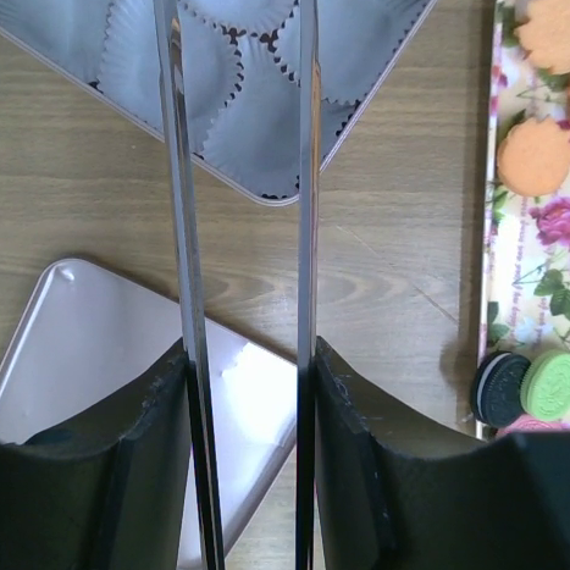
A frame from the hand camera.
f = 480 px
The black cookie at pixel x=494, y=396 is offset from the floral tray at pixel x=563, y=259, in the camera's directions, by 1.7 inches left, 3.1 inches down and 0.3 inches back.
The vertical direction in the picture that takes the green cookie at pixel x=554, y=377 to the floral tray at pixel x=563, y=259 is up.
